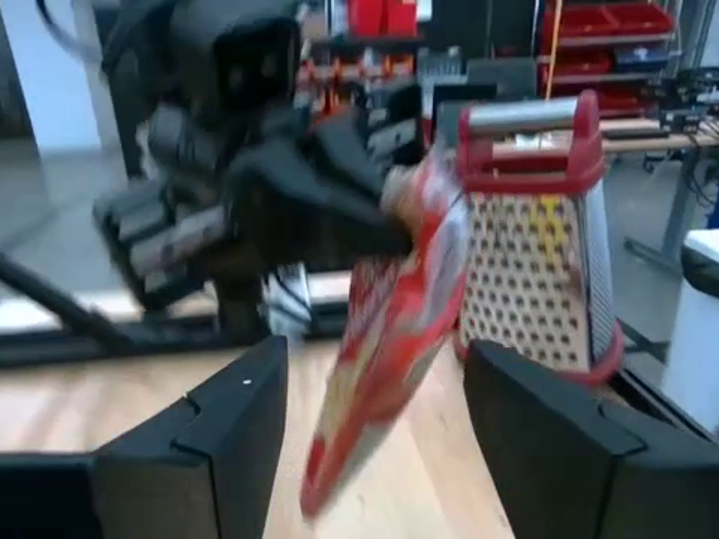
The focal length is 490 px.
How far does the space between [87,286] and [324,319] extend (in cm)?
225.1

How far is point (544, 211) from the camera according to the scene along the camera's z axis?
1.340 ft

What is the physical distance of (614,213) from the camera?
343.1 centimetres

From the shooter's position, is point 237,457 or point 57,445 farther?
point 57,445

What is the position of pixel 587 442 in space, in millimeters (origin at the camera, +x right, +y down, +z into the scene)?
(30, 23, 65)

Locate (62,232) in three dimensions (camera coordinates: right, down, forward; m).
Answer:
(-2.019, -0.250, 3.145)

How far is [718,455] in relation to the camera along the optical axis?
0.060 meters

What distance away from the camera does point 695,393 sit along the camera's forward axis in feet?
5.058

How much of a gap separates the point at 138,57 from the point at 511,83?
290.3cm

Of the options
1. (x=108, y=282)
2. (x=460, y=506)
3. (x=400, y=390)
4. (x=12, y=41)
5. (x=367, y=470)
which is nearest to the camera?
(x=400, y=390)

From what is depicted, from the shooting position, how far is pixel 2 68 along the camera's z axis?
4.322 meters

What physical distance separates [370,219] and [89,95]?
5.155m

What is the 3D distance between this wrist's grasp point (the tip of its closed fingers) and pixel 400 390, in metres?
0.040

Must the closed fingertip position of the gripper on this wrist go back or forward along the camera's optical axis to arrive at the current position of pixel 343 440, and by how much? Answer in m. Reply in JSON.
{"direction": "forward", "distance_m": 0.047}

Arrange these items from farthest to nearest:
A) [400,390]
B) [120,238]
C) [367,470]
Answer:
1. [367,470]
2. [120,238]
3. [400,390]

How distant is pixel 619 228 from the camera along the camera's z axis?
10.398 ft

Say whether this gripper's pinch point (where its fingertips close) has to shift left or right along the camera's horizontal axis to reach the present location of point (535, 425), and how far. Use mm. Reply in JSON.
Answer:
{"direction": "right", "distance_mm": 24}

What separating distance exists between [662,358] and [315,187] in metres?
2.120

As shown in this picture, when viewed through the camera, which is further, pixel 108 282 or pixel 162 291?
pixel 108 282

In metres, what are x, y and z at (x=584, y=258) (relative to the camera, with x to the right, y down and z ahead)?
(0.186, -0.009, 0.414)

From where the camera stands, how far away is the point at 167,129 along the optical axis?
250mm

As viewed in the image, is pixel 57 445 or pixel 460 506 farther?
pixel 57 445

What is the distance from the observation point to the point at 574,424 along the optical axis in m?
0.068

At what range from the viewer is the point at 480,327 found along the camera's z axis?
48.4 cm

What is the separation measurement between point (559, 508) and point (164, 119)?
0.255m

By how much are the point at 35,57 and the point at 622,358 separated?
532.2 cm

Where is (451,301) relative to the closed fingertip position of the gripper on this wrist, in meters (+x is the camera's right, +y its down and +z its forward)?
(0.024, -0.010, 0.036)
